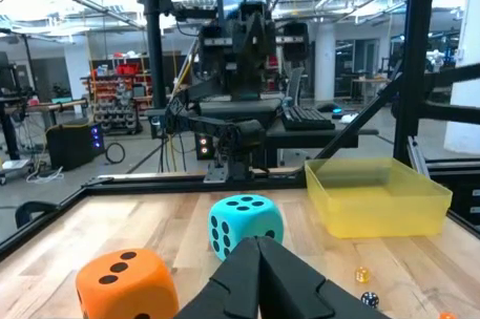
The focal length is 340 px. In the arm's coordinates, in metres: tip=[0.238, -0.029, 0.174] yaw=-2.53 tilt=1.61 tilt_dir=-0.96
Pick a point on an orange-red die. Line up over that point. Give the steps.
Orange-red die: at (128, 283)
Spot straight below the gripper: below the picture
Gap right in the picture ≈ -0.105 m
Gap up in the picture ≈ 0.163 m
Picture right, in the arm's axes = (cos(yaw), sin(yaw)) = (cos(-2.53), sin(-2.53)) = (-0.819, -0.574)
Picture up, in the arm's axes = (-sin(yaw), cos(yaw)) = (0.574, -0.819)
Move = gap right × picture right + gap up × picture up = -0.105 × (-0.819, -0.574) + 0.163 × (0.574, -0.819) = (0.180, -0.073) m
New position = tip + move = (0.238, -0.029) + (0.180, -0.073) = (0.418, -0.102) m
Distance to move = √(0.180² + (-0.073)²) = 0.194 m
Lined up already (within 0.02 m)? 0.194 ≥ 0.02, so no
